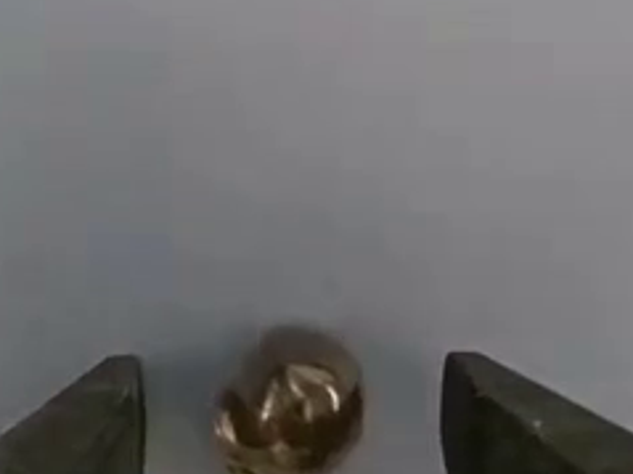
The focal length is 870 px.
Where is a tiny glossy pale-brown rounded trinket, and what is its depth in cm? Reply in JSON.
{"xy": [287, 425], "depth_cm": 10.2}
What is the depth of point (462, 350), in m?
0.11
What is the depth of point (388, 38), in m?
0.11
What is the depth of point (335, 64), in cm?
10.8
